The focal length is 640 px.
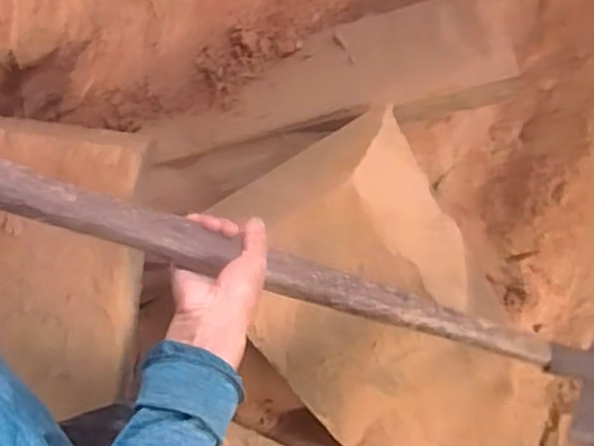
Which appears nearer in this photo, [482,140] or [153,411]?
[153,411]

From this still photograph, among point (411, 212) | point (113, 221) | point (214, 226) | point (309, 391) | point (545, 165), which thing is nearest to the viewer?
point (113, 221)

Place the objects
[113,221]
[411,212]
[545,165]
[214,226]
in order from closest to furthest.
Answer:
[113,221], [214,226], [411,212], [545,165]

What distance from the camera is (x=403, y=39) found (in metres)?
0.975

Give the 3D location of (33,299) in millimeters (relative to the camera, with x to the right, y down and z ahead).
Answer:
(-414, 120, 973)

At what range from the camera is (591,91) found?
1066mm

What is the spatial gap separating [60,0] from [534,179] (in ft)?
2.689

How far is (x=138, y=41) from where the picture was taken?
103.7 centimetres

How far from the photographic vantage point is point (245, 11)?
1.038 meters

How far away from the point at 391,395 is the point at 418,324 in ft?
1.315

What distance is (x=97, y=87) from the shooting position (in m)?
1.039

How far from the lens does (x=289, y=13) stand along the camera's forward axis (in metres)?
1.037

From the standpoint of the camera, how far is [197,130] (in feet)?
3.334

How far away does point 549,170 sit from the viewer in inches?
43.99

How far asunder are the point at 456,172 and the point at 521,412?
416mm

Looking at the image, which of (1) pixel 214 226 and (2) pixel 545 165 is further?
(2) pixel 545 165

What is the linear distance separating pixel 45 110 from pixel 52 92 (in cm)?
3.3

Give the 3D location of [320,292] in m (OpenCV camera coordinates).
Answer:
(0.019, 0.063, 0.610)

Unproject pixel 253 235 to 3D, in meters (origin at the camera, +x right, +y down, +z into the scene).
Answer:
(-0.040, 0.010, 0.569)

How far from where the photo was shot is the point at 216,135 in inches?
39.44

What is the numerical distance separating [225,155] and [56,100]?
0.315 metres

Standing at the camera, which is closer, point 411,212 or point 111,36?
point 411,212

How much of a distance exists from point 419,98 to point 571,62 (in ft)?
1.033
